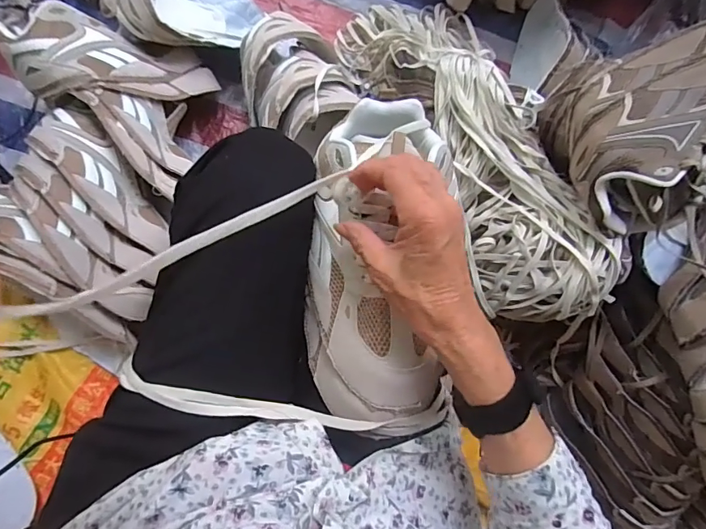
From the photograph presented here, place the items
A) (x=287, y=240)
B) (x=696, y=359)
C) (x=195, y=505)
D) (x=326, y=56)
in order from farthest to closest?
(x=326, y=56)
(x=696, y=359)
(x=287, y=240)
(x=195, y=505)

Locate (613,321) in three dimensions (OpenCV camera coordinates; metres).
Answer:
(0.378, 0.083, 0.653)

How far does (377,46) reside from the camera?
31.78 inches

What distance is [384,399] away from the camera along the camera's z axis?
1.177ft

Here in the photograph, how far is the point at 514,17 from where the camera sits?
2.807ft

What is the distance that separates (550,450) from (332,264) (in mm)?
217

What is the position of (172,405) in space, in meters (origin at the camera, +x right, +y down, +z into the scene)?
(-0.140, 0.110, 0.348)

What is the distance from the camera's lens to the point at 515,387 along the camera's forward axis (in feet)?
1.003

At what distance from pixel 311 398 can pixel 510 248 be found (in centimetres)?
31.9

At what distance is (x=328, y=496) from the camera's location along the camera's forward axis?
29.3cm

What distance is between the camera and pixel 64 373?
2.384 ft

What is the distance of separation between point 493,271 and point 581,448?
0.361 meters

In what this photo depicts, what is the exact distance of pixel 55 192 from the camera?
60.5cm

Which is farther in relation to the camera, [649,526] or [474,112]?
[649,526]

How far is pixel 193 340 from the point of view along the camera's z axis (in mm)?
373

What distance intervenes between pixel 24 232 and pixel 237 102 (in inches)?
15.98

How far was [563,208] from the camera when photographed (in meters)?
0.582

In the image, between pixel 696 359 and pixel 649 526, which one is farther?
pixel 649 526

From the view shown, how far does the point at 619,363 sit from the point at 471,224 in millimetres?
289

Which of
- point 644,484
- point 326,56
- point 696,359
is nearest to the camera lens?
point 696,359

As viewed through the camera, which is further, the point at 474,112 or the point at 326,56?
the point at 326,56

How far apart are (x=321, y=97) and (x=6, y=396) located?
2.258 feet

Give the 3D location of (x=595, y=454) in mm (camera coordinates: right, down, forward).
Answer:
(380, 298, 703)
